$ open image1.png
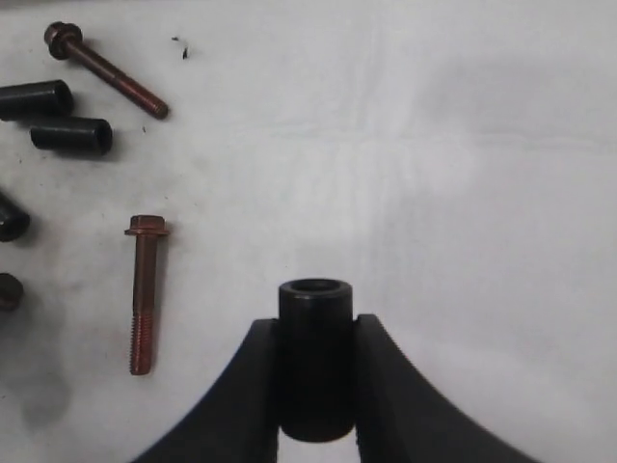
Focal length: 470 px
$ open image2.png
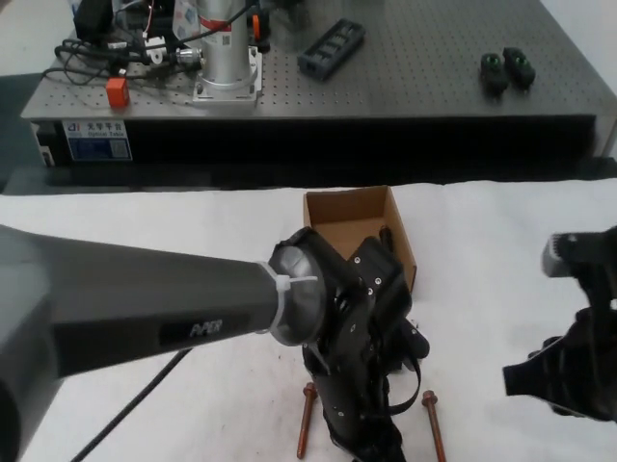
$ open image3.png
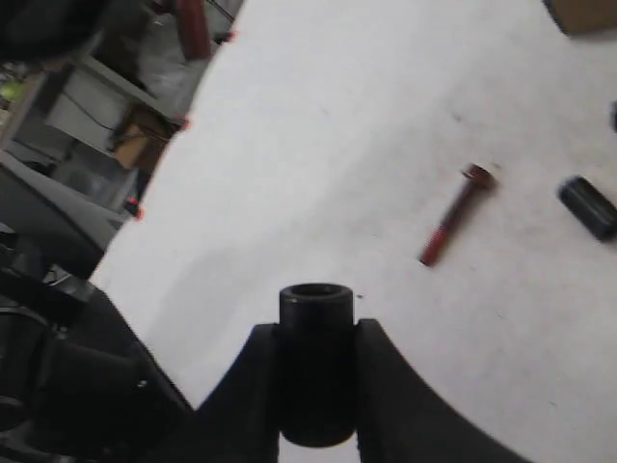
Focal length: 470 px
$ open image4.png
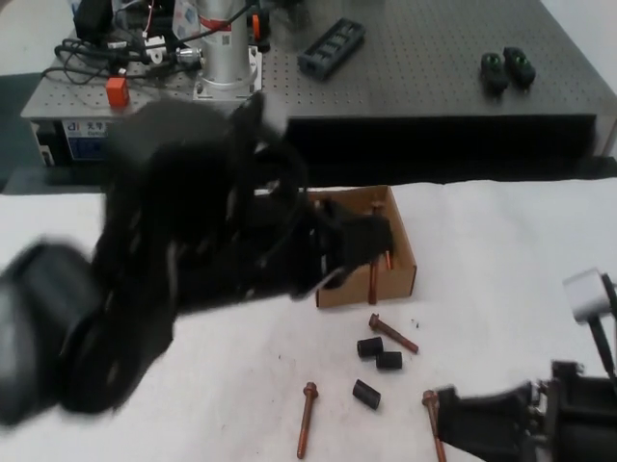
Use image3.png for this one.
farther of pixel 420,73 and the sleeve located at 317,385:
Pixel 420,73
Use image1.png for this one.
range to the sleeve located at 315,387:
10.2 centimeters
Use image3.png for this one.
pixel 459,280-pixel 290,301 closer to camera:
Pixel 290,301
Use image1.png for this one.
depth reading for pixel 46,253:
21.7 centimeters
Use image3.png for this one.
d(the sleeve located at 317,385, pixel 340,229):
20.4 centimeters
